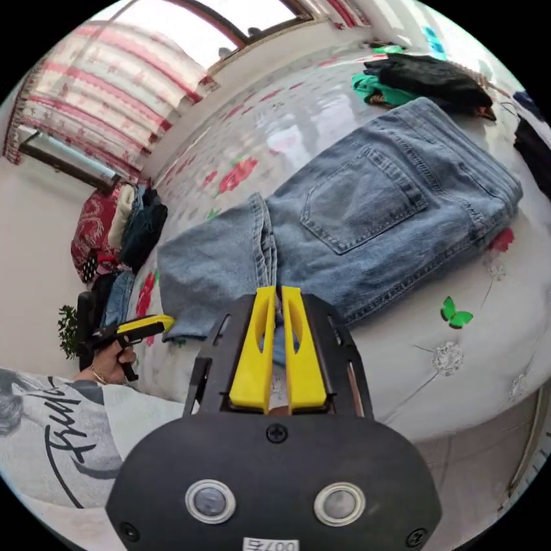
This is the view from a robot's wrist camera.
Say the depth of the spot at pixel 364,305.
18.1 centimeters
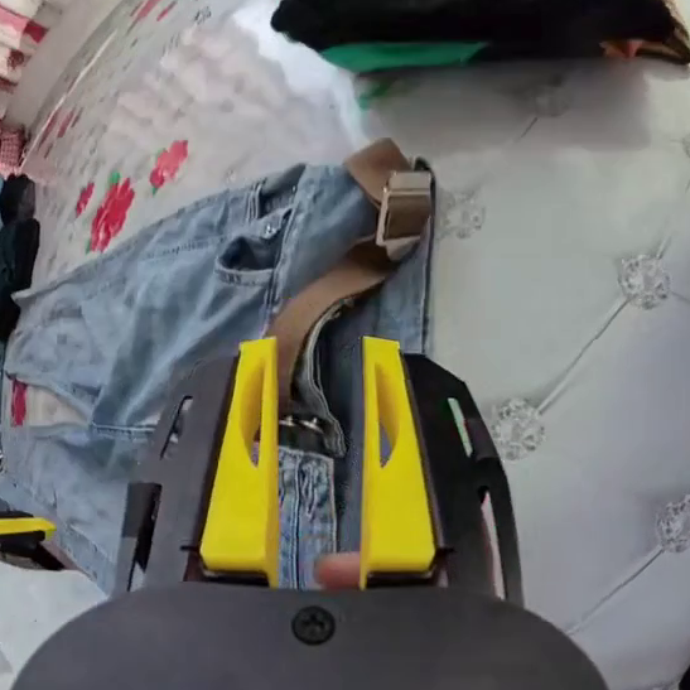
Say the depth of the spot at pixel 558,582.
16.9 centimeters
